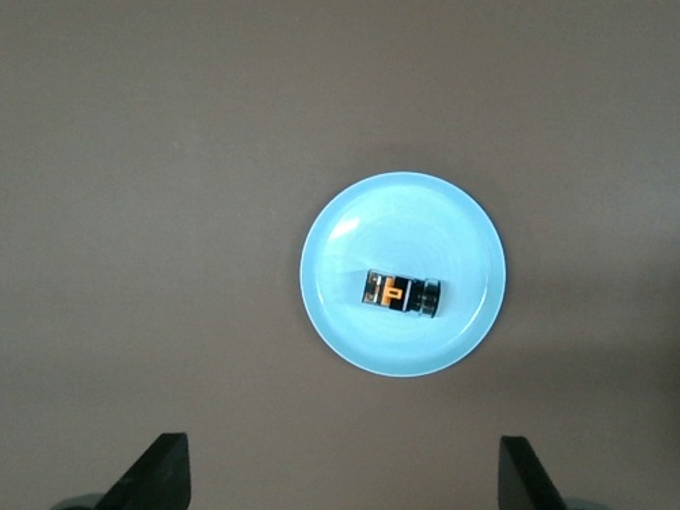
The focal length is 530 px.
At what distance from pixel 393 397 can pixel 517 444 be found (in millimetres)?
371

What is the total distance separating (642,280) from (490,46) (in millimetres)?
258

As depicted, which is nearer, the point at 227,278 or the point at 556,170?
the point at 556,170

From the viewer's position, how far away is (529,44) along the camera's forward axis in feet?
1.554

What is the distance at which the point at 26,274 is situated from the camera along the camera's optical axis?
0.538 m

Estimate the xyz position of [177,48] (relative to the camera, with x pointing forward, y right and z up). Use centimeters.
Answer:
(51.3, -15.3, 19.6)

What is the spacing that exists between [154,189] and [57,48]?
0.543 feet

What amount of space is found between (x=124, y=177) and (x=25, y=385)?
9.11 inches

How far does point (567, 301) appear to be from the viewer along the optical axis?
0.476m

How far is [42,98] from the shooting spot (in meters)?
0.531

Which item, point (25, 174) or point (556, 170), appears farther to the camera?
point (25, 174)

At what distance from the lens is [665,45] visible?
1.506ft

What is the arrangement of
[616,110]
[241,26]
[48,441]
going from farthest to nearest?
1. [48,441]
2. [241,26]
3. [616,110]

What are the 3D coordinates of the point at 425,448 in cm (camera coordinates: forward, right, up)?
(49.5, 8.1, -18.5)

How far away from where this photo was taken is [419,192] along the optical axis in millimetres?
481

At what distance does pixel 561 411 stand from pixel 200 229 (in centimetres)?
38.3

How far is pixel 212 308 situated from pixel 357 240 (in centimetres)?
15.4

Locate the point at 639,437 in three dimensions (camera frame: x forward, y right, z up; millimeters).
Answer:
(470, 281, -171)

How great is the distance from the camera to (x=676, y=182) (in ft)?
1.512

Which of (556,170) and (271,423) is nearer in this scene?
(556,170)

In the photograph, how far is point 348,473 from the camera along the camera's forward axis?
50.4 centimetres

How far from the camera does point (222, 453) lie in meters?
0.519

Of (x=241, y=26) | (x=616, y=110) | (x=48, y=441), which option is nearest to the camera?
(x=616, y=110)
